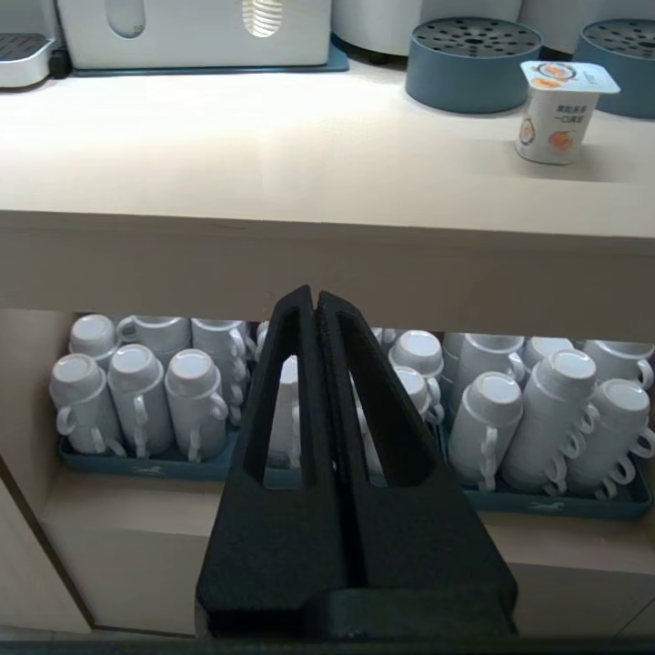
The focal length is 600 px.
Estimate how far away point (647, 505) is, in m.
0.75
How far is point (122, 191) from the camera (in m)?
0.45
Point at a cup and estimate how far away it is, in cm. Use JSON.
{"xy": [555, 115], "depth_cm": 44.3}
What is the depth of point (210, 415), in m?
0.78
